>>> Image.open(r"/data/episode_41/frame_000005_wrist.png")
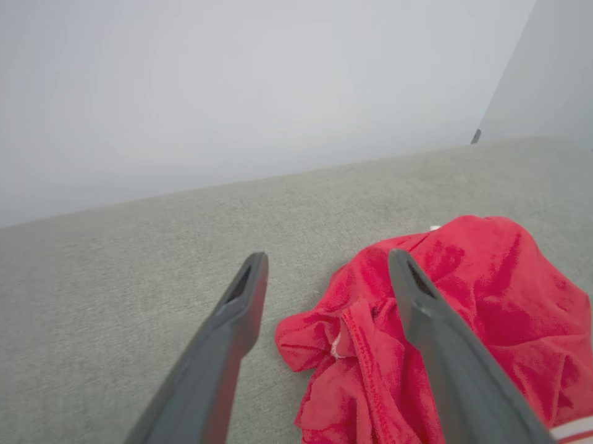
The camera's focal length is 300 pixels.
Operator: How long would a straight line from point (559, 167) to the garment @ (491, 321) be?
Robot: Looks like 0.432 m.
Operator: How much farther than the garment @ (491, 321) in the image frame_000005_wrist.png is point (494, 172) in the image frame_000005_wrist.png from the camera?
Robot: The gap is 0.233 m.
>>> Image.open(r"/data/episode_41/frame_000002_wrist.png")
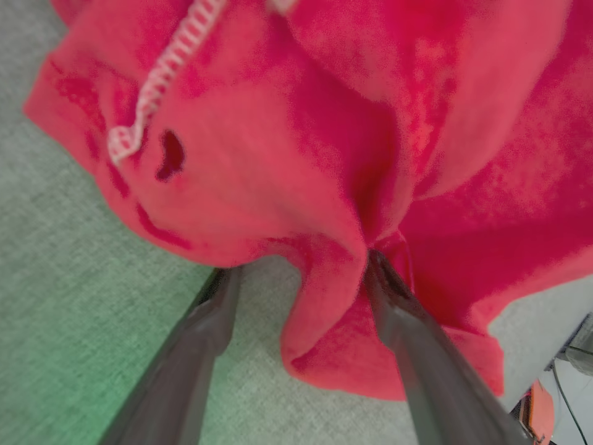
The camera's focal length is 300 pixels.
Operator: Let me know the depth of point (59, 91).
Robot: Roughly 0.071 m from the viewpoint.
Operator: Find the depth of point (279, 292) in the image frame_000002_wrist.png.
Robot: 0.100 m or so.
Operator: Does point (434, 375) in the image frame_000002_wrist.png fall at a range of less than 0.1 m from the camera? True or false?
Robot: true
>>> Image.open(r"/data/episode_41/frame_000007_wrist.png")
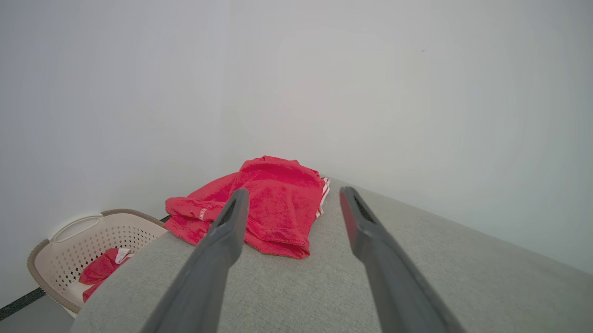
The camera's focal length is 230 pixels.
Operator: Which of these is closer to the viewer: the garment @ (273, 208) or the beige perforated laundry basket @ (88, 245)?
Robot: The nearer one is the garment.
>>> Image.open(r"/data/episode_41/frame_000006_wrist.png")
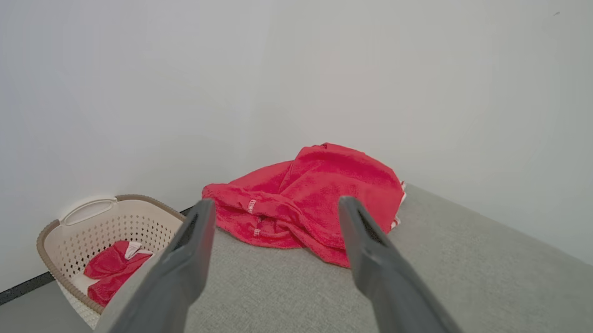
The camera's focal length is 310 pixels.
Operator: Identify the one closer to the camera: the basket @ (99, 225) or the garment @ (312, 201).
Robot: Closer: the garment
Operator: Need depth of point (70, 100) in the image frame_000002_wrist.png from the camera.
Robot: Somewhere near 0.072 m.
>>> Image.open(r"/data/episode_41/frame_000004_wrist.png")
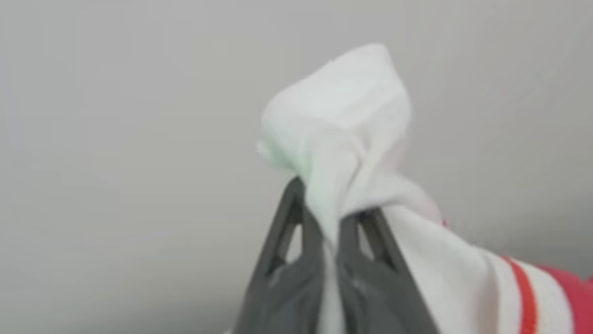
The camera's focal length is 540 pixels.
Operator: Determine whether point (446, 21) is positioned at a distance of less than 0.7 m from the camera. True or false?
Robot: true
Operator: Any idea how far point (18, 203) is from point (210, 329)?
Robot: ~0.234 m
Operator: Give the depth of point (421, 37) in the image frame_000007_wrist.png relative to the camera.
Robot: The depth is 0.542 m.
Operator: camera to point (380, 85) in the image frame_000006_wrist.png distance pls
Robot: Roughly 0.703 m.
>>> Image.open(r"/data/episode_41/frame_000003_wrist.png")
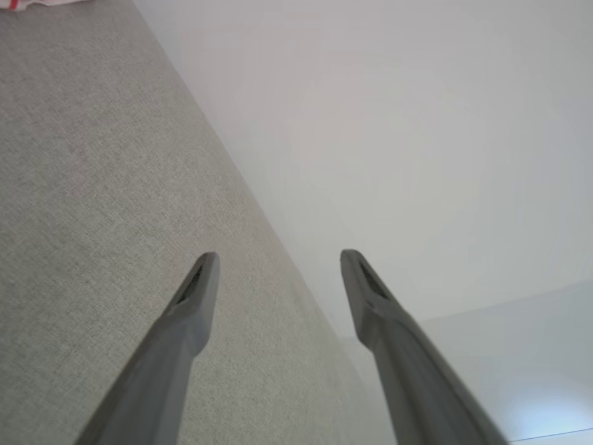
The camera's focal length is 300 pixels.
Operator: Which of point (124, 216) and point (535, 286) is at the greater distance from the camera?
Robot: That's point (535, 286).
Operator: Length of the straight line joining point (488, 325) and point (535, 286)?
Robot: About 0.163 m, straight-line.
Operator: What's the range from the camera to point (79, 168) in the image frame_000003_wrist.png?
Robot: Roughly 0.184 m.
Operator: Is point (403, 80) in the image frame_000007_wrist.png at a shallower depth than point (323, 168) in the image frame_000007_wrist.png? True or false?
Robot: true
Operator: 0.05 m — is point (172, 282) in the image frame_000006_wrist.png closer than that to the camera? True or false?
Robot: false
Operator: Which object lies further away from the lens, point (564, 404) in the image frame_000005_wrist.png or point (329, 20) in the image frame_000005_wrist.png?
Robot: The more distant is point (329, 20) in the image frame_000005_wrist.png.
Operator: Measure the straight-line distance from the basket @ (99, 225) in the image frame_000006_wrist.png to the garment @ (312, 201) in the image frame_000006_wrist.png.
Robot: Roughly 0.529 m.
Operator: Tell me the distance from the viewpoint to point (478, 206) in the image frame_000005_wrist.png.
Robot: Roughly 0.356 m.
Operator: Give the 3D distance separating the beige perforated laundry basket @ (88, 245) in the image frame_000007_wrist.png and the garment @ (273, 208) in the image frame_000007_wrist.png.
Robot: I'd say 0.575 m.
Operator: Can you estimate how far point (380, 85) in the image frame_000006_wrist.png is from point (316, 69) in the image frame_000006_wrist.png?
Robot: They're about 0.168 m apart.
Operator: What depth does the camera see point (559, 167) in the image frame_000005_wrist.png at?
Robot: Its depth is about 0.453 m.
